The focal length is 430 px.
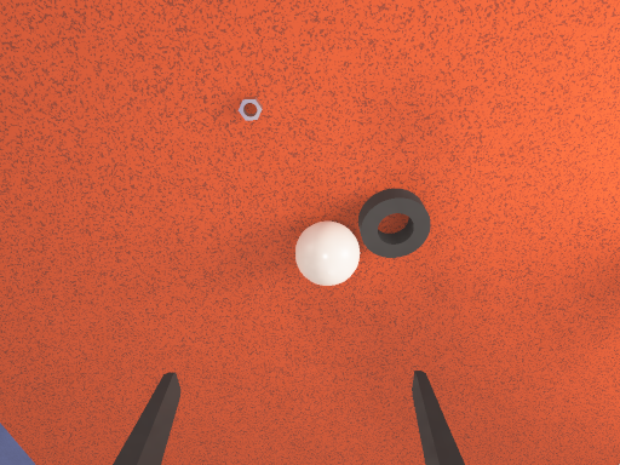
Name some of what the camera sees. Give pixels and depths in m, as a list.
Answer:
- nut [245,113]: 0.333 m
- ball [327,253]: 0.348 m

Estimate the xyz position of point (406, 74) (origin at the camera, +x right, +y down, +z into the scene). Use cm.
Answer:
(7.4, -12.1, 32.7)

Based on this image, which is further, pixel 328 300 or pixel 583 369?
pixel 583 369

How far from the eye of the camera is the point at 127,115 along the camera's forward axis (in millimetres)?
337

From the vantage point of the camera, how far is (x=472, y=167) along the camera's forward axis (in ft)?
1.210

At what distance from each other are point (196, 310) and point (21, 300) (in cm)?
17.4

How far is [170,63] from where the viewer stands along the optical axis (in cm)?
31.8

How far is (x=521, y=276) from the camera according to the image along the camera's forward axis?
1.417 ft

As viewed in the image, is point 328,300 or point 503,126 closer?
point 503,126

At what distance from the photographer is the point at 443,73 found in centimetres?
32.8

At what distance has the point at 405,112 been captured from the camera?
34.2 cm

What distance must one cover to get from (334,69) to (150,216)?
0.669 feet

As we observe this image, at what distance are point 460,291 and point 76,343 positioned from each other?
16.18 inches

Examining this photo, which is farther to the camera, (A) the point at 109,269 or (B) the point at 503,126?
(A) the point at 109,269

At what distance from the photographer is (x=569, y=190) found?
38.3 cm

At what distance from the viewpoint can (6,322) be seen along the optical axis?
1.455ft

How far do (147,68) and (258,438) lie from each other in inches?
18.19

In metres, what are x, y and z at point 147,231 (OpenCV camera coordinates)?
(-0.149, -0.001, 0.392)
